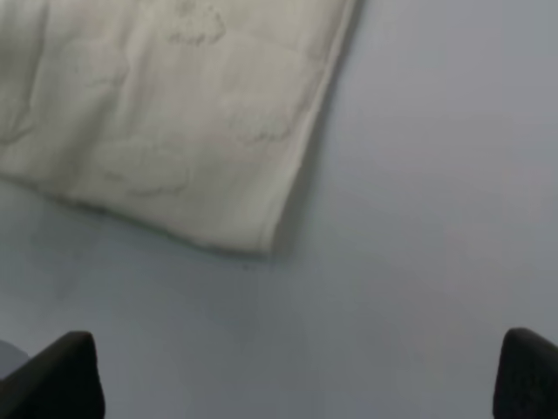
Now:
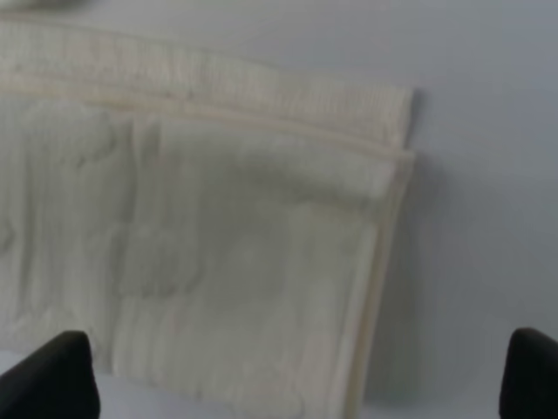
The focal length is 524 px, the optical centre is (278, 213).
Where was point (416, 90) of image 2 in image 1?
out of view
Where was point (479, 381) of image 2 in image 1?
[456, 99]
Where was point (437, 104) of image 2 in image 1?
out of view
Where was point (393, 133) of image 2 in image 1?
out of view
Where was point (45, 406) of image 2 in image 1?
on the gripper
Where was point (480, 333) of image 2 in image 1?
[467, 63]
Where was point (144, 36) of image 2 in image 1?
out of view
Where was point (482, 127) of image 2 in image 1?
out of view
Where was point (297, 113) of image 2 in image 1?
out of view
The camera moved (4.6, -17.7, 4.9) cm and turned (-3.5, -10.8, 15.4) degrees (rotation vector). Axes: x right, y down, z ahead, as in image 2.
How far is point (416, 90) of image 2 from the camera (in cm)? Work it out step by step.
Same point in image 1: out of view, so can't triangulate
Depth by eye ~ 19.9 cm
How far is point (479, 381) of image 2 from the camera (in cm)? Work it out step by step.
Same point in image 1: (456, 99)
Lens distortion: small
With the camera's turn undone = (456, 99) rotated by (3.5, 10.8, -15.4) degrees = (532, -8)
Shift in y = -8 - 381 = -389 px
Pixels from centre = -8 - 213 = -221 px
Depth = (focal length * move down - pixels from centre * move ahead) / shift = (524 * (-17.7) - (-221) * 4.9) / (-389) = (-9274.8 - (-1082.9)) / (-389) = -8191.9 / (-389) = 21.1 cm
